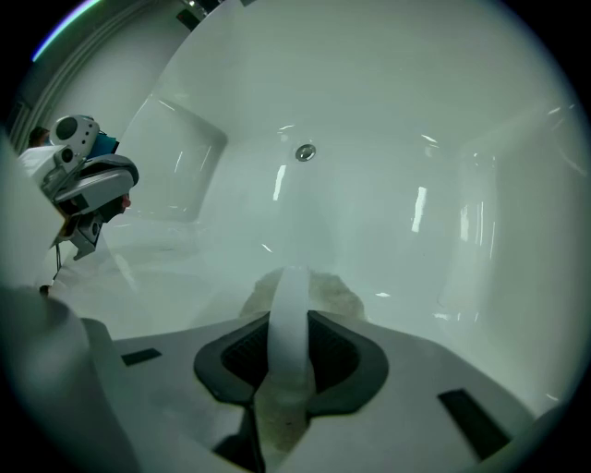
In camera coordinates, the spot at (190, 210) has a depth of 56.0 cm.
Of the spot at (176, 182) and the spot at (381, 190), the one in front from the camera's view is the spot at (381, 190).
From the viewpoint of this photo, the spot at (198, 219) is 56.1 cm away.
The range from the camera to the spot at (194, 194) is 56.2 cm.
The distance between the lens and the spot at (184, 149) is 49.6 cm.
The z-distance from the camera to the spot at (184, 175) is 53.0 cm.
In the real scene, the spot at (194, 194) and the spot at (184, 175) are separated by 11.6 cm, point to point.
